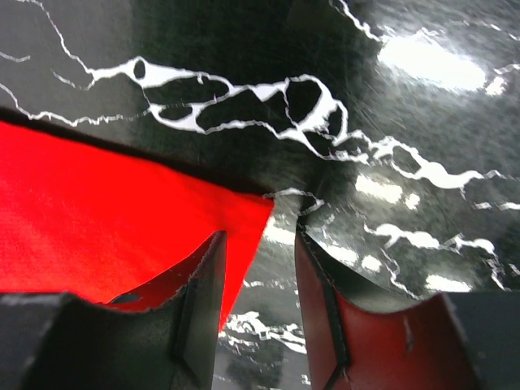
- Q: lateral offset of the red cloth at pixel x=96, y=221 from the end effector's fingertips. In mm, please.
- 86 millimeters left.
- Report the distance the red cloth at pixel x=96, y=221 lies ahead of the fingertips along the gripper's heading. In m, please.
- 0.017 meters.
